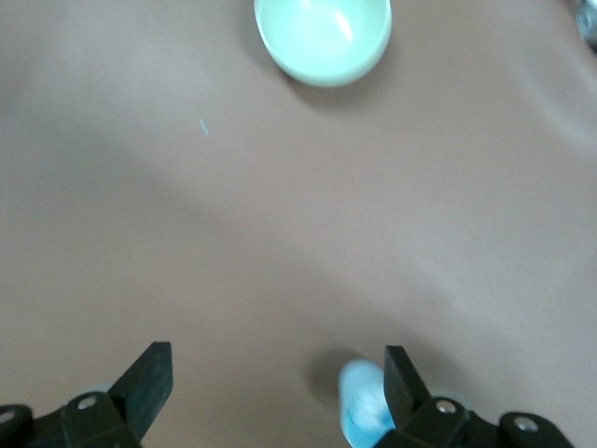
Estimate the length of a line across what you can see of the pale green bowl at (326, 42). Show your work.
Actual span: about 12.3 cm
Opposite edges: (265, 43), (387, 43)
Span in the image = 387 - 265 = 122 px
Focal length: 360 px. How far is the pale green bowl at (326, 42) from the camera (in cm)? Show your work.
Depth = focal length * actual span / span in the image = 360 * 12.3 / 122 = 36.3 cm
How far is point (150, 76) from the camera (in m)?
0.407
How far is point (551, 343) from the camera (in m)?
0.453
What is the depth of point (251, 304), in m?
0.432
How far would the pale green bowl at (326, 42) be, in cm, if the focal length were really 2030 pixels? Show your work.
Depth = focal length * actual span / span in the image = 2030 * 12.3 / 122 = 204.7 cm
